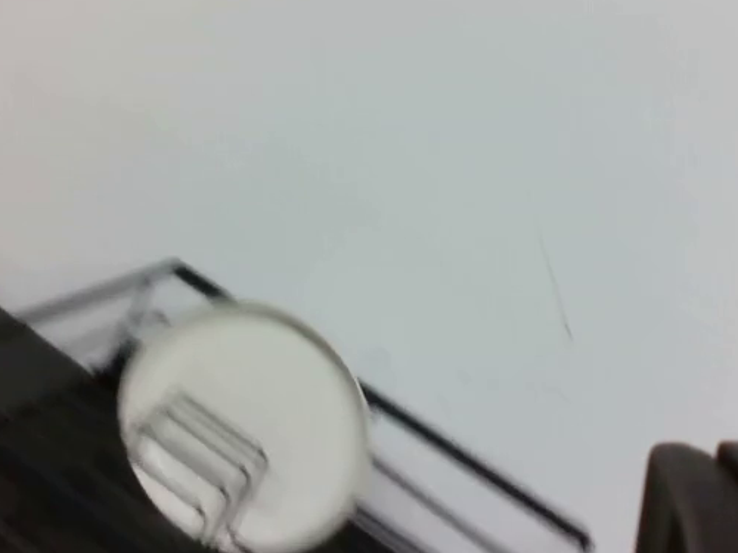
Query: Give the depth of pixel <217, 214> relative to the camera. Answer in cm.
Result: Seen from the camera, pixel <217, 214> lies at a depth of 78 cm.
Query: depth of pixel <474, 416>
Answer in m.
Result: In camera coordinates, pixel <474, 416> has a depth of 0.75 m.
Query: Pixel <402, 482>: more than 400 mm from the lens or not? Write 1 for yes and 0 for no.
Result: 1
